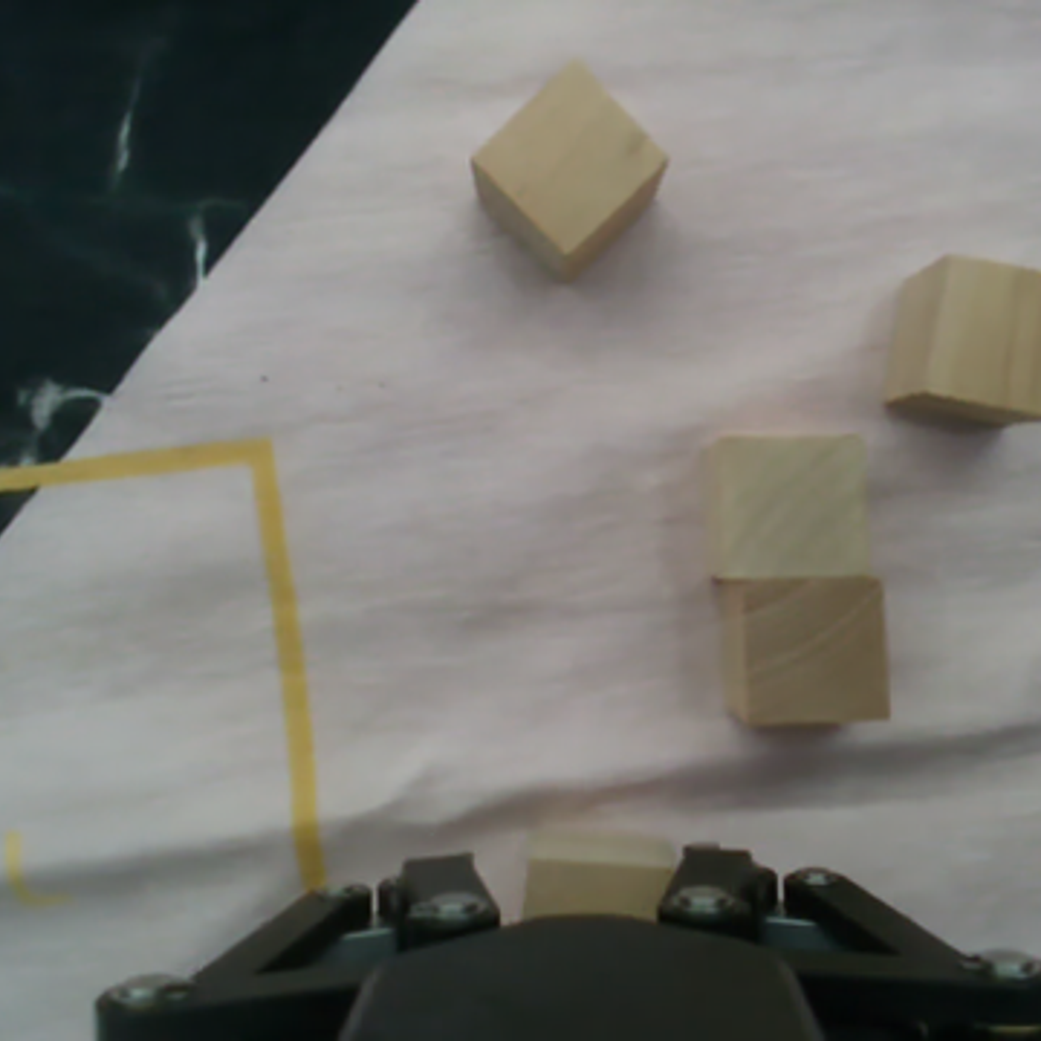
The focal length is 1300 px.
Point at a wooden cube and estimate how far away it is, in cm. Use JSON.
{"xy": [802, 623], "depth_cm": 27.0}
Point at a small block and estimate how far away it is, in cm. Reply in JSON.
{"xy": [602, 871], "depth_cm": 27.0}
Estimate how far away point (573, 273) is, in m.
0.29
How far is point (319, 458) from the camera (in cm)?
29.4
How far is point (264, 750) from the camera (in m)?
0.29
